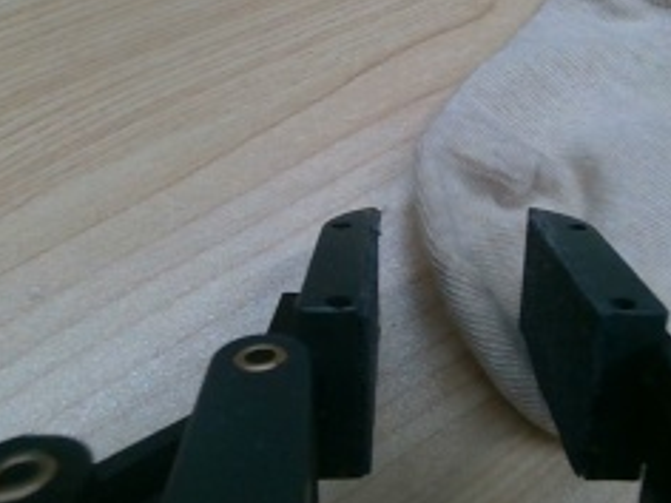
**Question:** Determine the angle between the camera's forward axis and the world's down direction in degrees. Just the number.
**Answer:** 28

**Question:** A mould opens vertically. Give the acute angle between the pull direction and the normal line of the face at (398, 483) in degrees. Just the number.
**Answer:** 0

